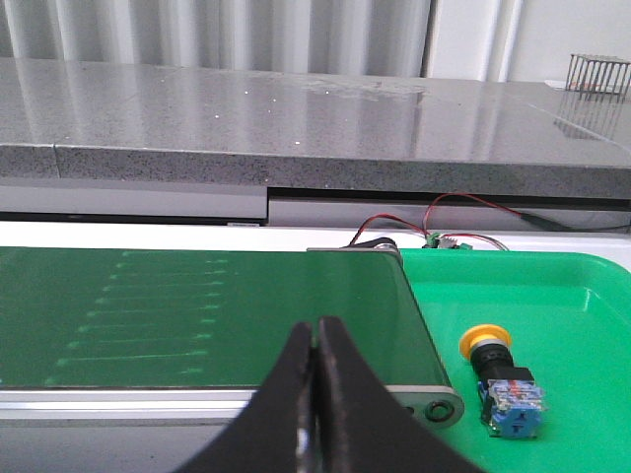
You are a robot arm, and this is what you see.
**Question:** To get the bright green tray located at (582, 297) out of the picture by the shortest sideways route, do I slide it right or left?
**Answer:** right

**Question:** For a grab at the centre of this view, which way should the robot correct to get the bright green tray located at (582, 297), left or right?
**Answer:** right

**Question:** Looking from the camera, where would a wedge on the button located at (502, 378) stop it from drifting sideways into the green conveyor belt located at (198, 315), right or left?
**Answer:** left

**Question:** Compared with the button located at (502, 378), which side edge of the frame is the green conveyor belt located at (198, 315) closer to, right or left?
**Answer:** left

